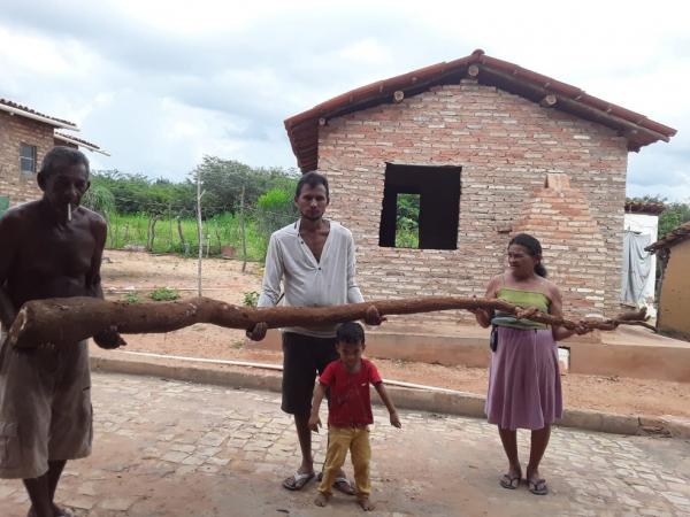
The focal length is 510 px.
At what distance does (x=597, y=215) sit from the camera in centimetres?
706

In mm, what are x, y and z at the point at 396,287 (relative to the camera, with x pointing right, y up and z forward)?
(726, -416, 7227)

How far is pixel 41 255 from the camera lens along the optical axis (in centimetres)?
223

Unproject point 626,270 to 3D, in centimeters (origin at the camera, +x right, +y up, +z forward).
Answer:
(789, -34, 1430)

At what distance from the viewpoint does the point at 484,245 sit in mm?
7145

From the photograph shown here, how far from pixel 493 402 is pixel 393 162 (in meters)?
4.56

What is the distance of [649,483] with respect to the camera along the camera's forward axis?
139 inches

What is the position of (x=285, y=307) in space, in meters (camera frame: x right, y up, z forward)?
(-0.32, -0.26, 2.73)

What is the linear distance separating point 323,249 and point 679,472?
320cm

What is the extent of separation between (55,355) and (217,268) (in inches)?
587

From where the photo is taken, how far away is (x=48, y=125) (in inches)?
575

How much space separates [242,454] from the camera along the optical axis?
3.58 meters

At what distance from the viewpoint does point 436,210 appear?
491 inches

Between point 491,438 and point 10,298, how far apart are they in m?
3.65

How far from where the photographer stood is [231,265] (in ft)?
58.4

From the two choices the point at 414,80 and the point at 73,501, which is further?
the point at 414,80

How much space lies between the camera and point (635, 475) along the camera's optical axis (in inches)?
145

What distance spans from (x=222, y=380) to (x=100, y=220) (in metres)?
3.19

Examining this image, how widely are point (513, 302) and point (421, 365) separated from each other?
363cm

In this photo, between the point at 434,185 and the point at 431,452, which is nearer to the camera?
the point at 431,452

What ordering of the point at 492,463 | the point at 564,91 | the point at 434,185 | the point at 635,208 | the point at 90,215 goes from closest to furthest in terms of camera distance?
the point at 90,215, the point at 492,463, the point at 564,91, the point at 434,185, the point at 635,208

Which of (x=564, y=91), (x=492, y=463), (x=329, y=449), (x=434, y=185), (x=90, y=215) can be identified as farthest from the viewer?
(x=434, y=185)

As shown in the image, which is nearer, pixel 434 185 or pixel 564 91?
pixel 564 91
